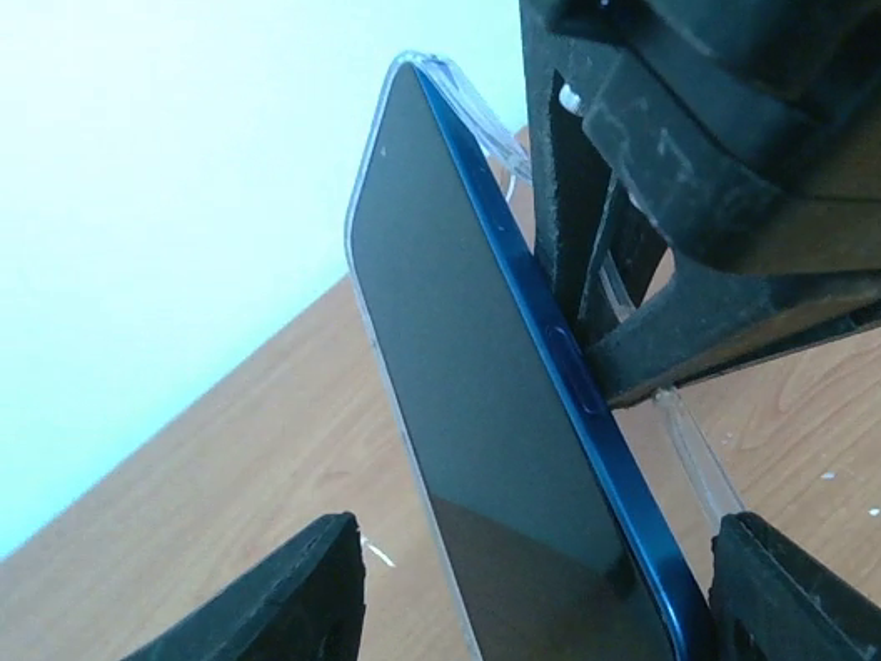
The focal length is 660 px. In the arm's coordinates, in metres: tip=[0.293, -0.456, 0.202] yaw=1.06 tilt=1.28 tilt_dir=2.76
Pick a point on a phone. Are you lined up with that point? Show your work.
Phone: pixel (503, 466)
Where the gripper would land if lowered straight down: (579, 602)
Error right in the picture ≈ -0.013 m
Error up in the picture ≈ 0.027 m
Picture right, in the arm's axes = (cos(yaw), sin(yaw)) = (cos(1.06), sin(1.06)) = (0.489, 0.872)
Picture up, in the arm's axes = (-sin(yaw), cos(yaw)) = (-0.872, 0.489)
Move = error right × picture right + error up × picture up = -0.013 × (0.489, 0.872) + 0.027 × (-0.872, 0.489) = (-0.030, 0.002) m
Goal = tip + move = (0.293, -0.456) + (-0.030, 0.002) = (0.263, -0.454) m
Distance to move = √((-0.030)² + 0.002²) = 0.030 m
Lined up (within 0.02 m)? 0.030 ≥ 0.02, so no
